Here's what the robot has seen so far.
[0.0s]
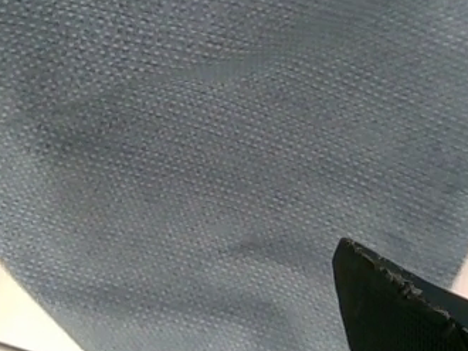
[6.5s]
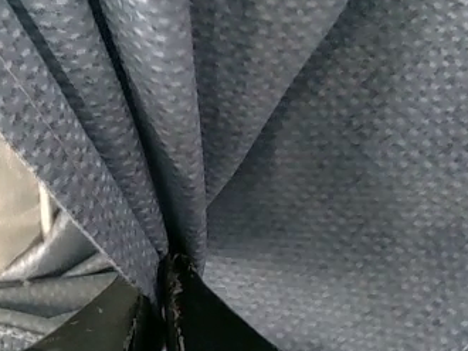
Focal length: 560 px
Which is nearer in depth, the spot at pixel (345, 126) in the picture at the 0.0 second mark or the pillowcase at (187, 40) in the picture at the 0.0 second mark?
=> pillowcase at (187, 40) in the picture at the 0.0 second mark
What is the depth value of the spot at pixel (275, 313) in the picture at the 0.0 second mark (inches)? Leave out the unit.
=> 10
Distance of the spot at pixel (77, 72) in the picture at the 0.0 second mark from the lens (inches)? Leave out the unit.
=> 7
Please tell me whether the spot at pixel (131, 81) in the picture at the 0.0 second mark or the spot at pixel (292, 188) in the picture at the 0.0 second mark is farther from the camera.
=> spot at pixel (292, 188) in the picture at the 0.0 second mark
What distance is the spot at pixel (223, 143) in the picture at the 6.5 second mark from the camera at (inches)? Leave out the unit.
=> 5
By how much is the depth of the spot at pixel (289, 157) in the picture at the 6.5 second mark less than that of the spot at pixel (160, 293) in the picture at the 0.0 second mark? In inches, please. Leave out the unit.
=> 4
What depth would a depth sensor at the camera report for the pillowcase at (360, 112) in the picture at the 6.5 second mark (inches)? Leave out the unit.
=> 5
